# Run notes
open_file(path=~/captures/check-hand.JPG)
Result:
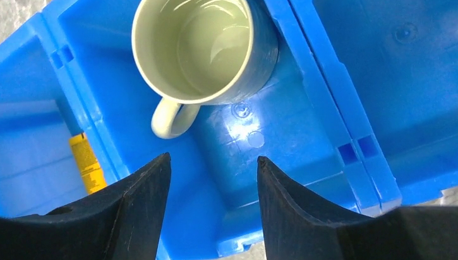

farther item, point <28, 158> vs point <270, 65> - point <28, 158>
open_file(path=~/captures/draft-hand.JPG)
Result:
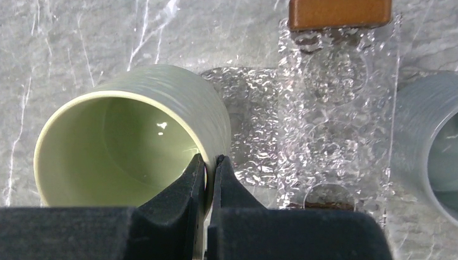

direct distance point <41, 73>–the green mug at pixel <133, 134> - 21.3 centimetres
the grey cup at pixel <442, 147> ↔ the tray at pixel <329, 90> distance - 13.2 centimetres
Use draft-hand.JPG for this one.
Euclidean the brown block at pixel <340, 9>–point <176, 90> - 11.1 centimetres
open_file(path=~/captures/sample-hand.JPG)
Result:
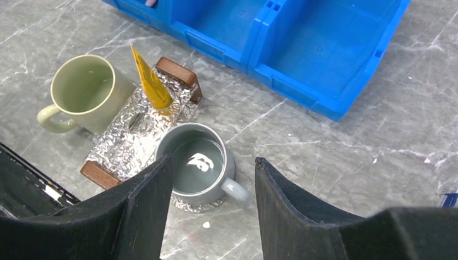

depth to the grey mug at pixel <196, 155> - 42.0 centimetres
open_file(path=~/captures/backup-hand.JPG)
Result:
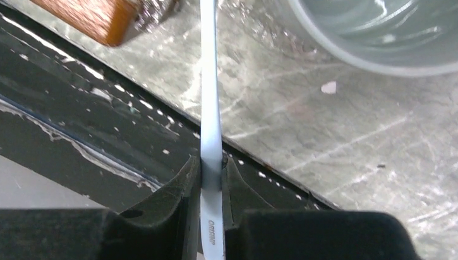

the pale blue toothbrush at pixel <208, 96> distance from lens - 12.5 centimetres
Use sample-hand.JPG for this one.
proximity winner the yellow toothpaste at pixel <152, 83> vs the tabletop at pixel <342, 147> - the yellow toothpaste
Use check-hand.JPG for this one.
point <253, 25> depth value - 17.4 centimetres
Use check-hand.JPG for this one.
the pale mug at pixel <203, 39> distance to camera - 26.8 centimetres
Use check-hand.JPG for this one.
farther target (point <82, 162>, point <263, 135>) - point <82, 162>
